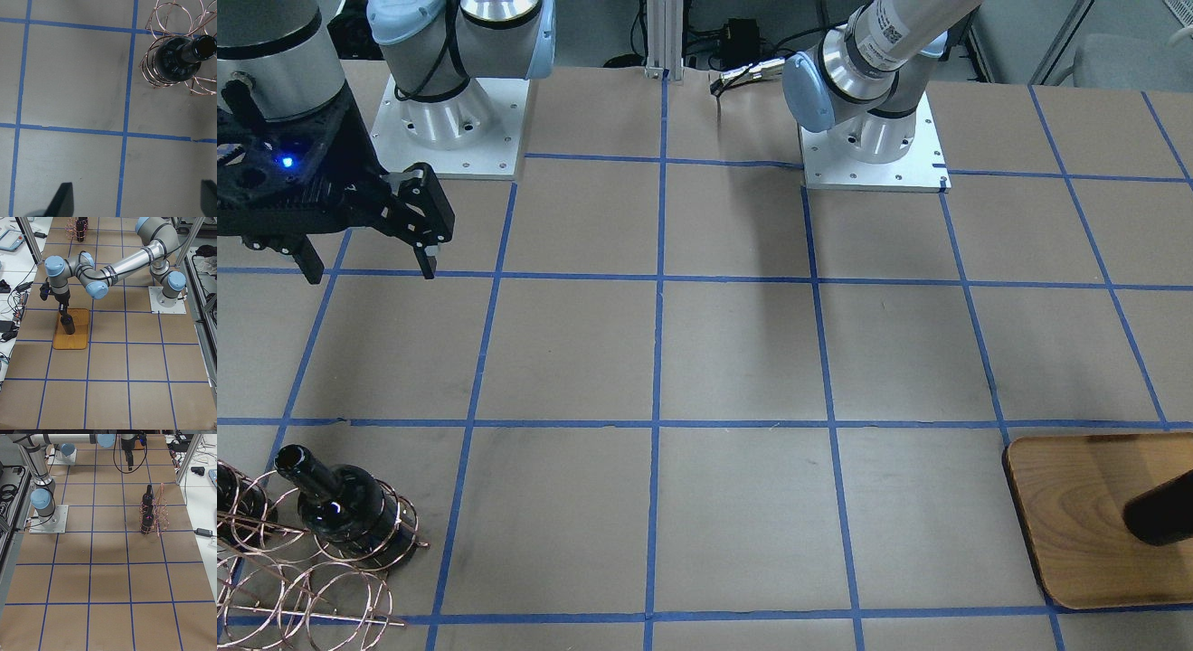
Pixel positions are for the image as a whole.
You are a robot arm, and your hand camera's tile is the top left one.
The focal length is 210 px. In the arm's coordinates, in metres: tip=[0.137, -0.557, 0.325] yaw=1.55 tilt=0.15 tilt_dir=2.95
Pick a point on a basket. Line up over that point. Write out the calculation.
Basket: pixel (186, 18)
Spot straight below the gripper: (122, 141)
Error right in the picture ≈ 0.152 m
Error up in the picture ≈ 0.279 m
Picture right, in the arm's axes = (cos(yaw), sin(yaw)) = (cos(1.55), sin(1.55)) = (0.021, 1.000)
Picture up, in the arm's axes = (-sin(yaw), cos(yaw)) = (-1.000, 0.021)
Move = error right · picture right + error up · picture up = 0.152 · (0.021, 1.000) + 0.279 · (-1.000, 0.021) = (-0.276, 0.158) m
New position = tip + move = (0.137, -0.557) + (-0.276, 0.158) = (-0.139, -0.399) m
Distance to move = √((-0.276)² + 0.158²) = 0.318 m
Already lined up (within 0.02 m)? 0.318 ≥ 0.02, so no
